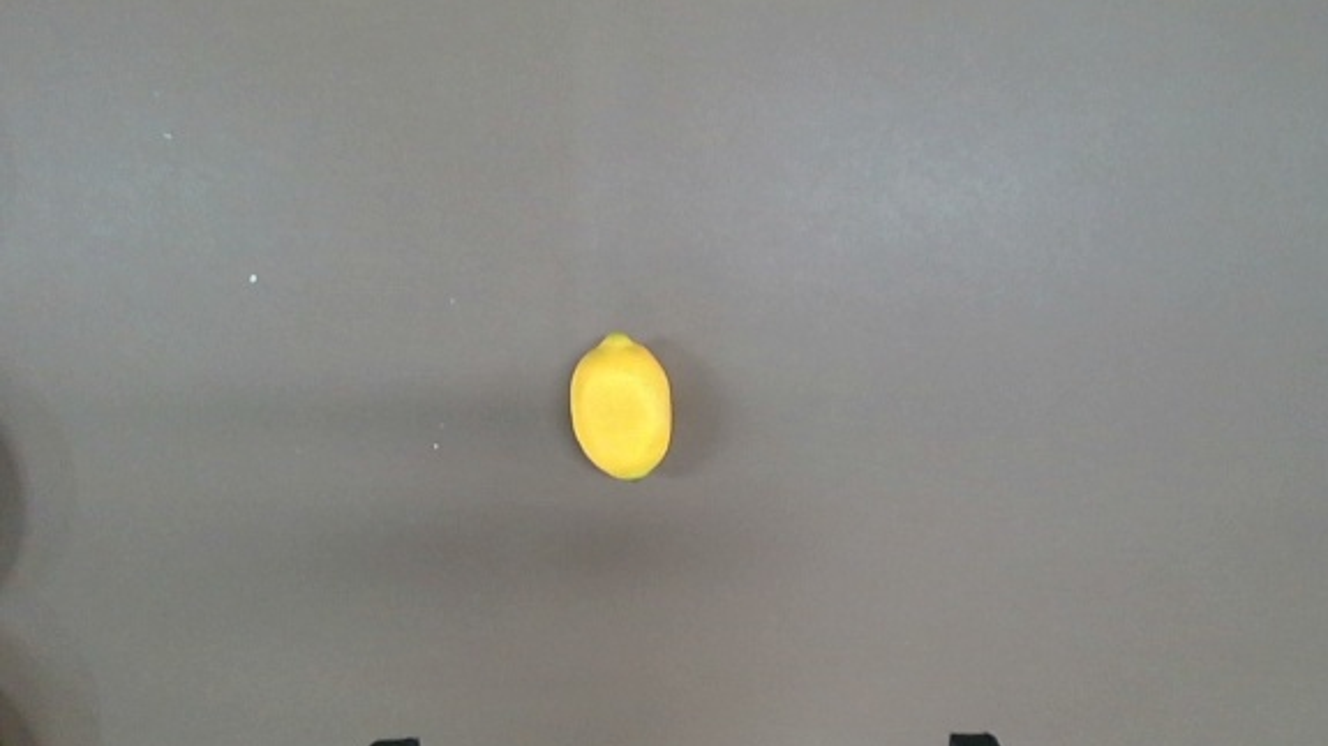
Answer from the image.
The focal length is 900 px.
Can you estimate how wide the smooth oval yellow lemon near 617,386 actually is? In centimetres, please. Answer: 6.0 cm or so.
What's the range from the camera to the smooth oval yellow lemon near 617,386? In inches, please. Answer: Close to 21.2 in.
